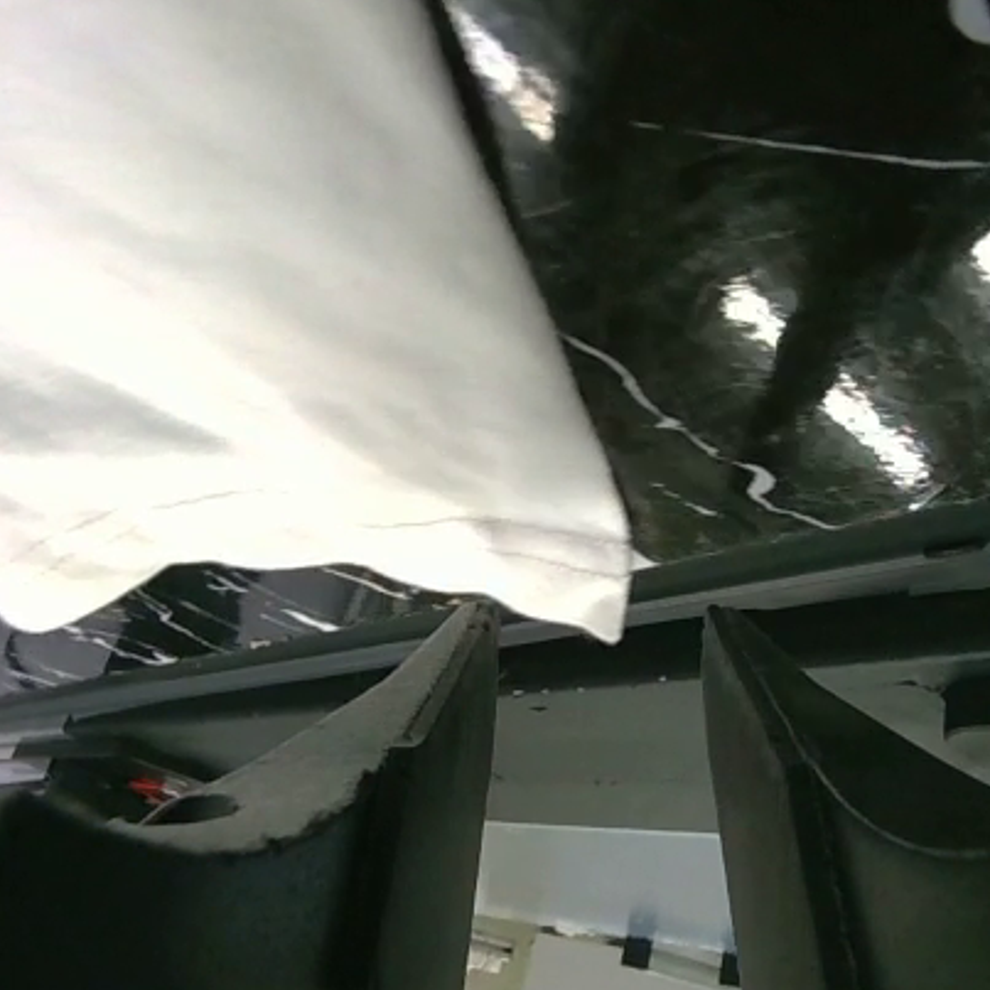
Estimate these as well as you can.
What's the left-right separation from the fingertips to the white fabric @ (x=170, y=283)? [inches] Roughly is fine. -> left: 2
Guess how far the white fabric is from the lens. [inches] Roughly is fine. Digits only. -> 5
